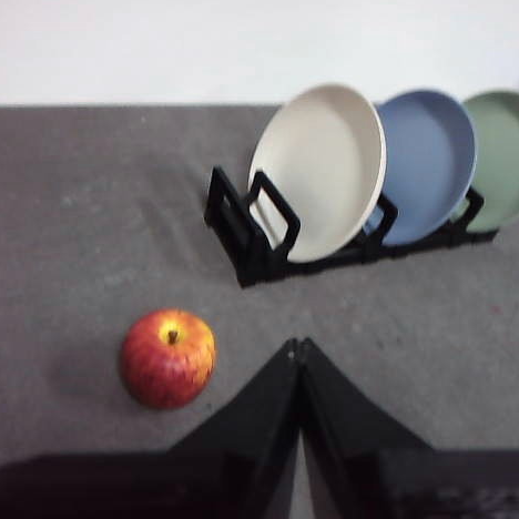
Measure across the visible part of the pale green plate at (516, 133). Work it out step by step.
Physical size ≈ 17.5 cm
Opposite edges: (509, 91), (513, 219)
Size in the image = √((513 - 509)² + (219 - 91)²) = 128 px
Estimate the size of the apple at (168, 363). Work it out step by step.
Physical size ≈ 7.6 cm
Opposite edges: (168, 309), (168, 407)
Size in the image = 407 - 309 = 98 px
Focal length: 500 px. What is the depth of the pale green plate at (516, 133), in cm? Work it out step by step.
Distance = focal length · physical size / size in the image = 500 · 17.5 / 128 = 68.4 cm
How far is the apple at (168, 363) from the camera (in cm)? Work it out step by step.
Distance = focal length · physical size / size in the image = 500 · 7.6 / 98 = 38.8 cm
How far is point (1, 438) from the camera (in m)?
0.366
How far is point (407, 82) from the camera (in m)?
1.039
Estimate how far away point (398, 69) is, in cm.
100.3
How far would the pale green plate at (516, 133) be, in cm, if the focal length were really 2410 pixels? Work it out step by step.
Distance = focal length · physical size / size in the image = 2410 · 17.5 / 128 = 329.5 cm
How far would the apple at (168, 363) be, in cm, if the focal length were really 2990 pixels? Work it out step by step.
Distance = focal length · physical size / size in the image = 2990 · 7.6 / 98 = 231.9 cm
